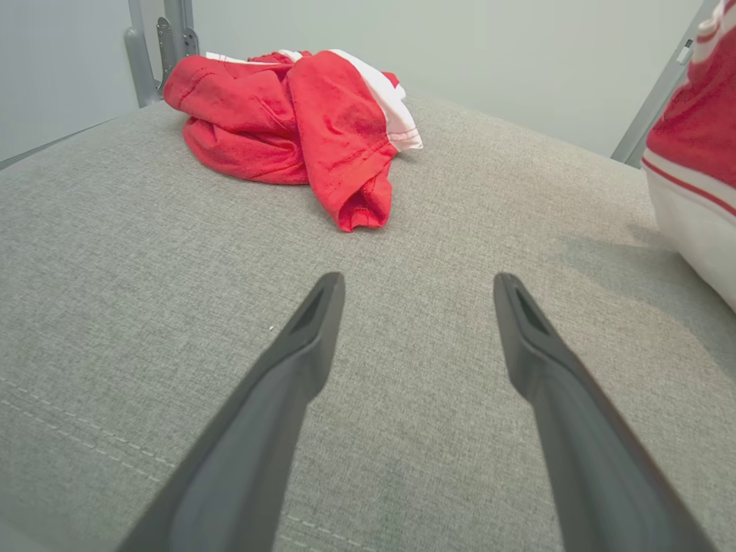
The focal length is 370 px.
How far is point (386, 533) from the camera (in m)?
0.146
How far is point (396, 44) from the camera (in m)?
0.738
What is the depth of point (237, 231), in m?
0.218
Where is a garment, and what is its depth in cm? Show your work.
Location: (300, 116)
Edge pixels: (179, 63), (389, 163)
Span in pixels = √((389 - 179)² + (163 - 63)²) = 233 px
Actual span ≈ 15.7 cm
Distance from the camera = focal length × actual span / span in pixels = 370 × 15.7 / 233 = 24.9 cm
